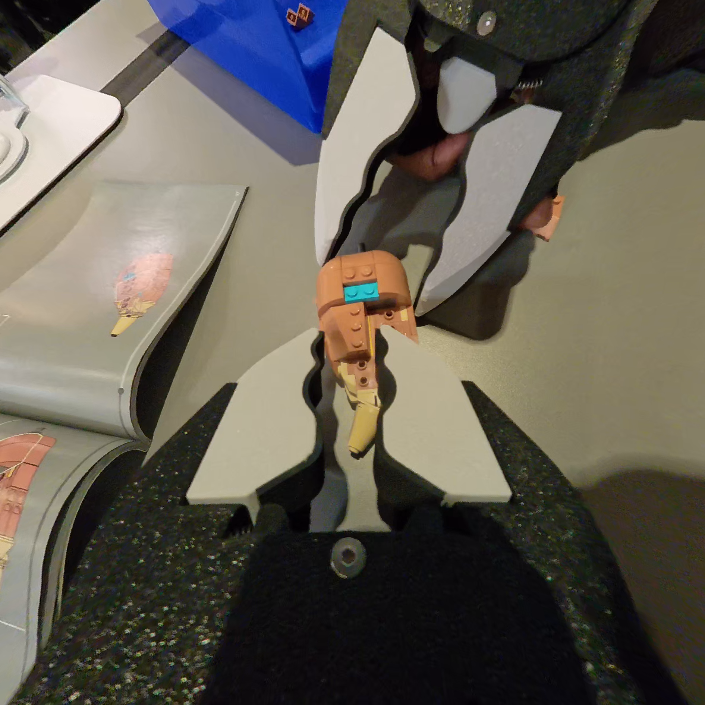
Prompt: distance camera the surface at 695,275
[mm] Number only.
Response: 154

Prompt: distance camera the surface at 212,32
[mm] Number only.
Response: 236

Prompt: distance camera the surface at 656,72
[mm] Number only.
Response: 196

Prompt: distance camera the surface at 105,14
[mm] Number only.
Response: 344

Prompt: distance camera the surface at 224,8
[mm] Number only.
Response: 196

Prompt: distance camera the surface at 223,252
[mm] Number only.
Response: 201

